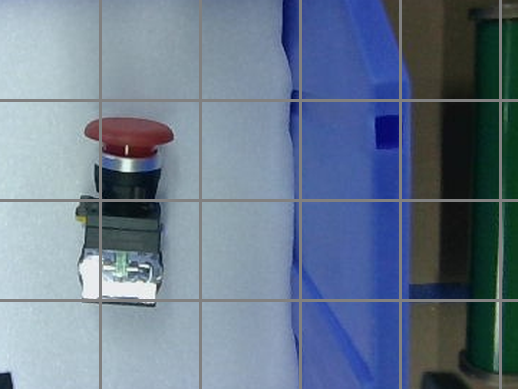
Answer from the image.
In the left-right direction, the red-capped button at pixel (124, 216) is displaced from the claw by 3 centimeters left.
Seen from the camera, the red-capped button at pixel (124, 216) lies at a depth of 28 centimeters.
